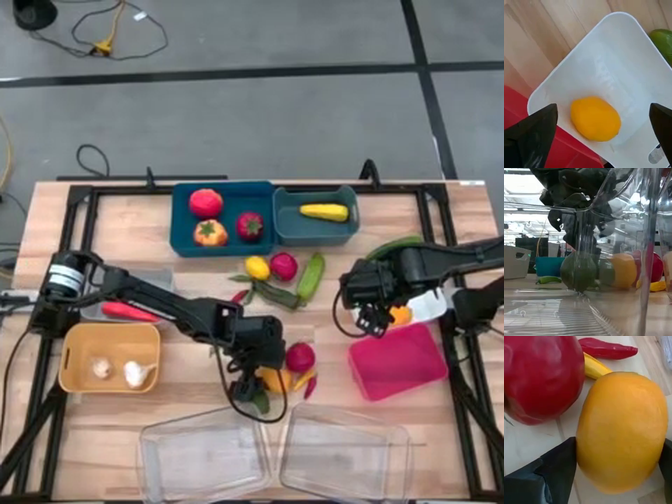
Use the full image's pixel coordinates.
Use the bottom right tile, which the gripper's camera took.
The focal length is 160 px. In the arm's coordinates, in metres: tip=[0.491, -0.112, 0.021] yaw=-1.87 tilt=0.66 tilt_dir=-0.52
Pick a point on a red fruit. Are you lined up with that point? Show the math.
Red fruit: at (523, 373)
Going straight down, the gripper lands at: (617, 445)
Gap right in the picture ≈ -0.055 m
Gap up in the picture ≈ 0.028 m
Picture right, in the arm's axes = (cos(yaw), sin(yaw)) = (cos(-1.87), sin(-1.87)) = (-0.295, -0.956)
Picture up, in the arm's axes = (-sin(yaw), cos(yaw)) = (0.956, -0.295)
Move = gap right × picture right + gap up × picture up = -0.055 × (-0.295, -0.956) + 0.028 × (0.956, -0.295) = (0.043, 0.044) m
New position = tip + move = (0.491, -0.112) + (0.043, 0.044) = (0.534, -0.068) m
Distance to move = √(0.043² + 0.044²) = 0.062 m
Lined up (within 0.02 m)? 0.062 ≥ 0.02, so no
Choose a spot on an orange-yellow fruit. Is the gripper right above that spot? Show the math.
Orange-yellow fruit: at (621, 430)
Going straight down, the gripper lands at: (617, 445)
Gap right in the picture ≈ -0.005 m (measured parallel to the ground, though from here the point appears right of the landing spot)
Gap up in the picture ≈ 0.004 m
Picture right, in the arm's axes = (cos(yaw), sin(yaw)) = (cos(-1.87), sin(-1.87)) = (-0.295, -0.956)
Picture up, in the arm's axes = (-sin(yaw), cos(yaw)) = (0.956, -0.295)
Move = gap right × picture right + gap up × picture up = -0.005 × (-0.295, -0.956) + 0.004 × (0.956, -0.295) = (0.005, 0.004) m
New position = tip + move = (0.491, -0.112) + (0.005, 0.004) = (0.496, -0.108) m
Distance to move = √(0.005² + 0.004²) = 0.006 m
Lined up (within 0.02 m)? 0.006 < 0.02, so yes
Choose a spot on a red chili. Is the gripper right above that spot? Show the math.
Red chili: at (608, 348)
Going straight down, the gripper lands at: (617, 445)
Gap right in the picture ≈ -0.003 m
Gap up in the picture ≈ 0.086 m
Picture right, in the arm's axes = (cos(yaw), sin(yaw)) = (cos(-1.87), sin(-1.87)) = (-0.295, -0.956)
Picture up, in the arm's axes = (-sin(yaw), cos(yaw)) = (0.956, -0.295)
Move = gap right × picture right + gap up × picture up = -0.003 × (-0.295, -0.956) + 0.086 × (0.956, -0.295) = (0.083, -0.023) m
New position = tip + move = (0.491, -0.112) + (0.083, -0.023) = (0.574, -0.135) m
Distance to move = √(0.083² + (-0.023)²) = 0.086 m
Lined up (within 0.02 m)? 0.086 ≥ 0.02, so no
